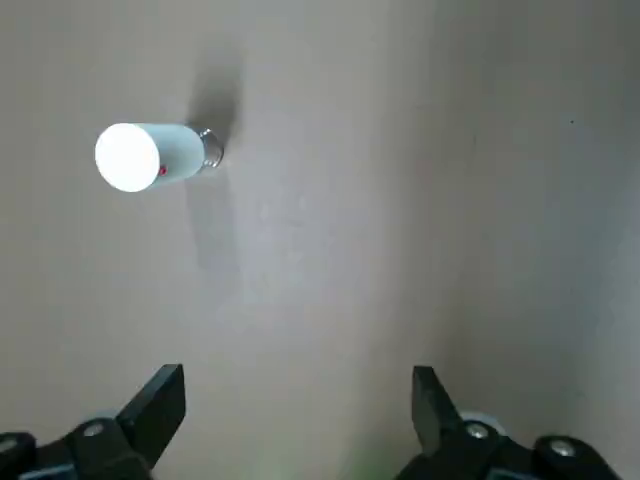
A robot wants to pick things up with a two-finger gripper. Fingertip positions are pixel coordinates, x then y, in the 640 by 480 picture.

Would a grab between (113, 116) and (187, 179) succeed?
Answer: Yes

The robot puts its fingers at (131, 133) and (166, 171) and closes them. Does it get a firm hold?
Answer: No

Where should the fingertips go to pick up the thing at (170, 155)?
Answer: [[135, 113], [153, 198]]

